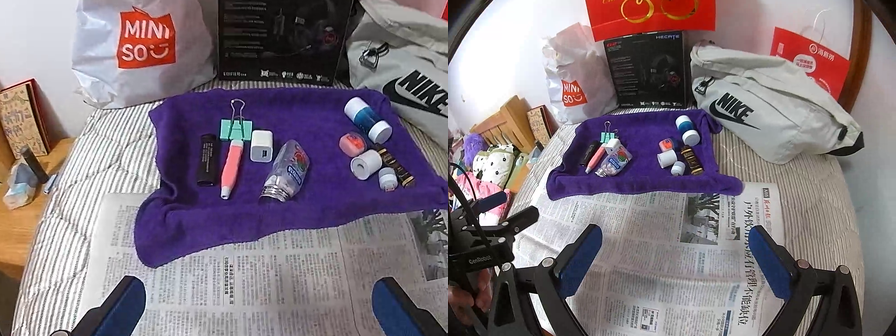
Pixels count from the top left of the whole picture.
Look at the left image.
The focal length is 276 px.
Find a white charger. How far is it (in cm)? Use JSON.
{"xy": [261, 146], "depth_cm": 32.1}
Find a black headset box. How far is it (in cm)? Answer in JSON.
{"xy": [283, 23], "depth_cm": 36.9}
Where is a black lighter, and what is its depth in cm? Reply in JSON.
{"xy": [207, 159], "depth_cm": 32.4}
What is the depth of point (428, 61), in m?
0.345
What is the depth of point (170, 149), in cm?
31.2
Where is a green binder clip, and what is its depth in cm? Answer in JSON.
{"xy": [235, 126], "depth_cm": 35.4}
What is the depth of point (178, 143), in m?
0.331
